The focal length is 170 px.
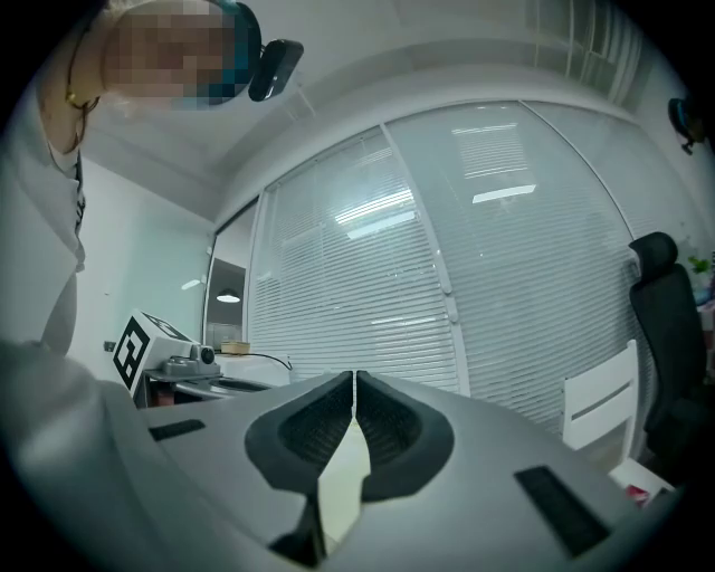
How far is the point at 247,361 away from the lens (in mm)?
498

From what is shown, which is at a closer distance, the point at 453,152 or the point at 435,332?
the point at 435,332

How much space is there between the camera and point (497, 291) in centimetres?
47.3

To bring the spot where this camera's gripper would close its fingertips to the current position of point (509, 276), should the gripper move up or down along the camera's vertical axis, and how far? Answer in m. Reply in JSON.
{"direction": "up", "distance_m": 0.091}

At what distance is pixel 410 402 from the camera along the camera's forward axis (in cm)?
6.4

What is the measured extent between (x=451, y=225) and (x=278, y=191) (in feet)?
4.112

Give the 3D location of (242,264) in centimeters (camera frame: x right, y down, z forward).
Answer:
(-147.6, -30.1, 192.3)

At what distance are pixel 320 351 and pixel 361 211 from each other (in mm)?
678

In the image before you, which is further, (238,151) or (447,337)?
(238,151)

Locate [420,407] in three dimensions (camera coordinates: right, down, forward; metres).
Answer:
(0.027, 0.051, 0.061)

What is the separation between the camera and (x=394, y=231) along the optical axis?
684mm

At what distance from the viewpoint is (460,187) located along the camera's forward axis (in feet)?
1.951

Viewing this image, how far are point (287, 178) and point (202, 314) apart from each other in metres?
1.482

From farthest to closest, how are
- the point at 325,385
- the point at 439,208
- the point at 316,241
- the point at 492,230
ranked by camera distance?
the point at 316,241 > the point at 439,208 > the point at 492,230 > the point at 325,385

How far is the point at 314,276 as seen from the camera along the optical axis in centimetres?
80.4

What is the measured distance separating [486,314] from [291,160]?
5.375 feet

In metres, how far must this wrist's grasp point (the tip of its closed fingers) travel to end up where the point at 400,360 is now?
0.527

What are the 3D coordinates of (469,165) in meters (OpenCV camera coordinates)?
(0.516, -0.561, 0.592)

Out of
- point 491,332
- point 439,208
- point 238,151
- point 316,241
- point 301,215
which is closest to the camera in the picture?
point 491,332

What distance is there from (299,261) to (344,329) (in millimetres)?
441

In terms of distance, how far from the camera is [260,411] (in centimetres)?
5.5

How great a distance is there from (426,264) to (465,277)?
14.9 cm

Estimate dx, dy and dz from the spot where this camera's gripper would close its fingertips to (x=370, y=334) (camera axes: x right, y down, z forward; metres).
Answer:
(0.056, 0.127, 0.523)

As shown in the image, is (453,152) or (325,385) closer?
(325,385)

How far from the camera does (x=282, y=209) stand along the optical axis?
1.064 meters

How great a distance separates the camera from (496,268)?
487 mm

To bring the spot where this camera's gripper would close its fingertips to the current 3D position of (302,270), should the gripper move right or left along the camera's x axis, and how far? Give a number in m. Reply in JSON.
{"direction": "left", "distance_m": 0.279}
